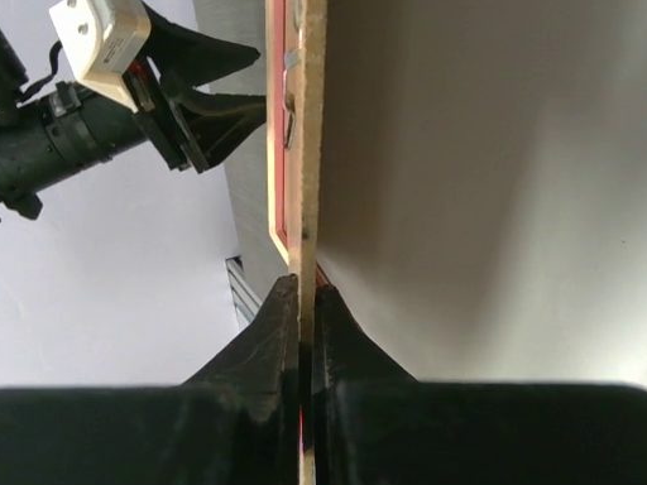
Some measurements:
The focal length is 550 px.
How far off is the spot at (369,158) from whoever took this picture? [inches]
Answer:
Around 12.7 in.
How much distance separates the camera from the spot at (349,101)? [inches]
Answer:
Around 12.9 in.
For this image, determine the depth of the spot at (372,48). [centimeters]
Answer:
Around 28.8 cm.
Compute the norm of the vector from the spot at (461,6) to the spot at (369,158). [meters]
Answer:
Around 0.118 m.
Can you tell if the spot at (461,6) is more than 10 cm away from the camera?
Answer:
Yes.
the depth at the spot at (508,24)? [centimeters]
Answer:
Around 19.9 cm.
